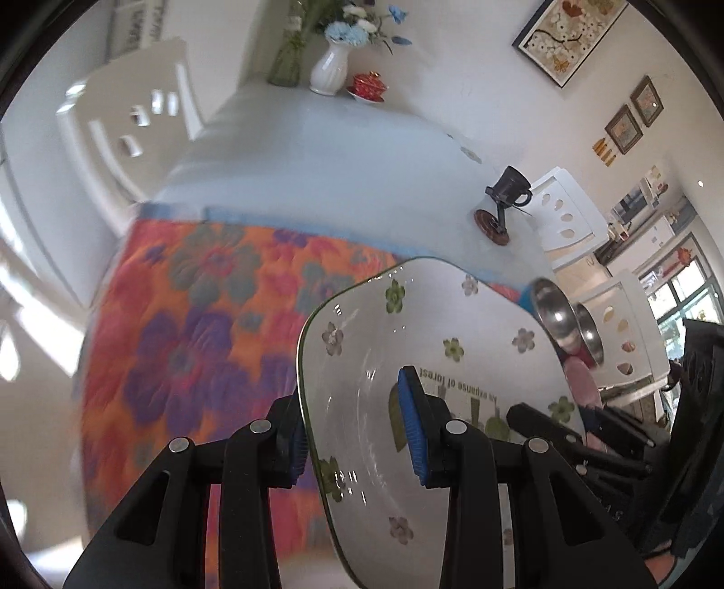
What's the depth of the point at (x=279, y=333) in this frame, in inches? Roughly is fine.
About 9 in from the camera.

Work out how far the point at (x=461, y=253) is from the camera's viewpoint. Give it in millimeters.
Its depth is about 404 mm.

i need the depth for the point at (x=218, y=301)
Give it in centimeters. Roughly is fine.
Estimated at 22 cm.

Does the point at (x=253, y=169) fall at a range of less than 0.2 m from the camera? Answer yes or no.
No.

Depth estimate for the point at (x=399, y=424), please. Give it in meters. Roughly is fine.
The depth is 0.13 m.

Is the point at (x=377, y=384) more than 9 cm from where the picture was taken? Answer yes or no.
Yes.

